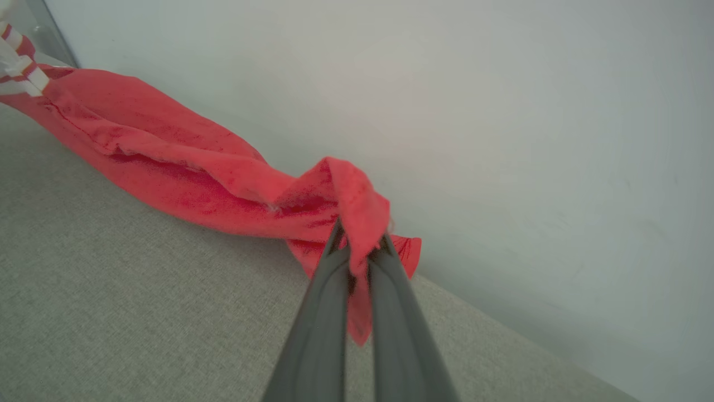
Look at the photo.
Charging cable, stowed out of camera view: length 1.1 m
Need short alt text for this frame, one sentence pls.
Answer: A two-fingered gripper and a length of red cloth over a grey textured surface beside a pale wall.
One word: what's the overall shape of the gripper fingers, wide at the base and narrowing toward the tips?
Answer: Tapered
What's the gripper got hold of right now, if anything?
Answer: It's pinching a piece of red fabric between its fingertips.
What depth would a depth sensor at the camera report for the surface at [88, 163]? Measure in centimeters. Answer in a sentence.
Answer: The distance from the camera to the surface at [88, 163] comes out to 25.6 centimetres.
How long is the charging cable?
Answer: 1.1 m
